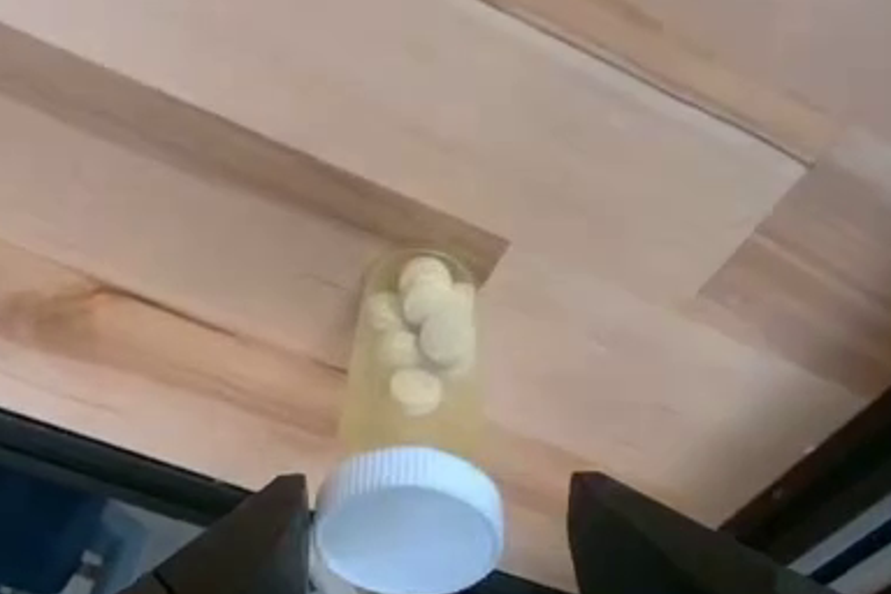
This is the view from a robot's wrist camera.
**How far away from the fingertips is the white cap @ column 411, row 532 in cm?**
About 1.0 centimetres straight-line.

